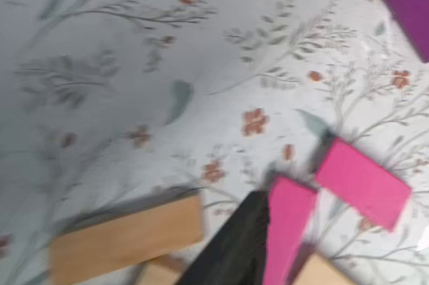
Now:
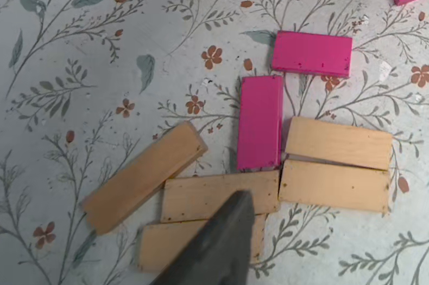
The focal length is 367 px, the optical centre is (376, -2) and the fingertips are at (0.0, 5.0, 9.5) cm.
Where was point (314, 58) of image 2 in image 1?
[364, 195]
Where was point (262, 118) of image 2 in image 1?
[280, 236]
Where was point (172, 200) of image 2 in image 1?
out of view
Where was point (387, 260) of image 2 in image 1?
out of view
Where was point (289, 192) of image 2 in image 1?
out of view
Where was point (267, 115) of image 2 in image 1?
[287, 234]
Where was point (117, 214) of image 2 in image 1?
[80, 273]
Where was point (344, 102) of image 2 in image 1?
[371, 252]
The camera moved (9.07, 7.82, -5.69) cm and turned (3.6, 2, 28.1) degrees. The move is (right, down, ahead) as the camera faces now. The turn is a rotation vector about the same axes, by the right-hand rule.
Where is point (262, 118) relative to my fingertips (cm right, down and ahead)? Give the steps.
Same point in image 1: (280, 236)
Lens distortion: small
Without the rotation = (280, 236) rotated by (-3.6, -2, -28.1) degrees = (398, 292)
Disparity in y = 292 - 118 = 174 px
Pixels from centre = 292 - (-2) = 294 px
Depth = (focal length · move down - pixels from centre · move ahead) / disparity = (367 · 7.82 - 294 · (-5.69)) / 174 = (2869.94 - (-1672.86)) / 174 = 4542.8 / 174 = 26.1 cm
Right of the camera ≈ -8.2 cm
Down from the camera ≈ 8.0 cm
From the fingertips = (right, down, depth) - fingertips = (-8.2, 8.0, 26.1) - (0.0, 5.0, 9.5) = (-8.2, 3.0, 16.6) cm
Would the fingertips close on that exact spot? no
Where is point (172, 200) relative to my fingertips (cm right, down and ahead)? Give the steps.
Same point in image 1: out of view, so can't triangulate
Depth by eye ≈ 24.0 cm
Right of the camera ≈ -13.4 cm
Down from the camera ≈ 12.4 cm
From the fingertips = (right, down, depth) - fingertips = (-13.4, 12.4, 24.0) - (0.0, 5.0, 9.5) = (-13.4, 7.4, 14.5) cm
Would the fingertips close on that exact spot? no
